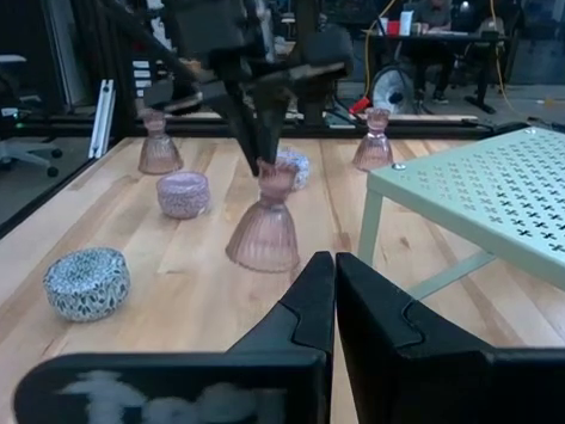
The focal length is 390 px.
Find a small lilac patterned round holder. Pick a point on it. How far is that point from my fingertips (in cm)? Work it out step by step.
Where the fingertips would meet: pixel (341, 273), depth ≈ 10.9 cm
Small lilac patterned round holder: pixel (182, 186), depth ≈ 46.1 cm
Ahead = object depth − fingertip depth = 46.1 − 10.9 = 35.2 cm
Right of the fingertips ≈ -15.5 cm
Down from the fingertips ≈ -4.2 cm
Straight-line distance = √(ahead² + right² + down²) = √(35.2² + (-15.5)² + (-4.2)²) = 38.7 cm
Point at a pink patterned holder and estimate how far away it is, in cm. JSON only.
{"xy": [262, 249], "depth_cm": 39.9}
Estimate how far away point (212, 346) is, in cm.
30.0
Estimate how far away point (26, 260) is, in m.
0.392
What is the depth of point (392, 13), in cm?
404.9
